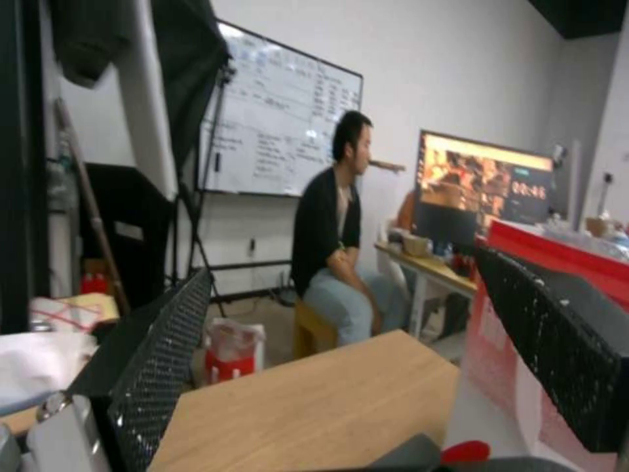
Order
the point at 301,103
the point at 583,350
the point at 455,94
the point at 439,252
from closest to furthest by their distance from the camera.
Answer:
1. the point at 583,350
2. the point at 439,252
3. the point at 301,103
4. the point at 455,94

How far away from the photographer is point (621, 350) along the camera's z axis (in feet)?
0.220

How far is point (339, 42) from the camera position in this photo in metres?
2.863

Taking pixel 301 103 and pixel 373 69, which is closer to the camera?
pixel 301 103

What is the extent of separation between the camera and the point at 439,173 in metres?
1.449

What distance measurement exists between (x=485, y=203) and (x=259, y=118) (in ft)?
5.316

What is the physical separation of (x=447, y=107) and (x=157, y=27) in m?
3.816

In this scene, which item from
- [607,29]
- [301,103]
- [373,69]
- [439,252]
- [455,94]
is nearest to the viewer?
[439,252]

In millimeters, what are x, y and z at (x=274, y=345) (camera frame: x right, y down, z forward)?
(-286, 580, 2353)

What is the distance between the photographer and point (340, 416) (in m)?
0.549

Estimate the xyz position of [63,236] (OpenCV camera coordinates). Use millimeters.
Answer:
(-992, -13, 1248)

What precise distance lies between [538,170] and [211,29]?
1445 mm

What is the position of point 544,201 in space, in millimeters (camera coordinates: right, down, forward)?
(1054, -133, 1437)

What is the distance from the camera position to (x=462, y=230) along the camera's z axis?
1.467 m

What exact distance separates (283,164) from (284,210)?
42.6 centimetres

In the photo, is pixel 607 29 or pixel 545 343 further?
pixel 607 29

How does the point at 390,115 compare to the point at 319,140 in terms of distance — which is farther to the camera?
the point at 390,115

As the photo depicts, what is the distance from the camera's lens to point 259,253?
9.411 feet

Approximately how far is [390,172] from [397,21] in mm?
1146

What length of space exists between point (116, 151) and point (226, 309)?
3.995 ft

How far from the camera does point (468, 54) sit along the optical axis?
4032 millimetres

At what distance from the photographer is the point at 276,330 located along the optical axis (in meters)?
2.552

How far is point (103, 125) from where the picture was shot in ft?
6.646
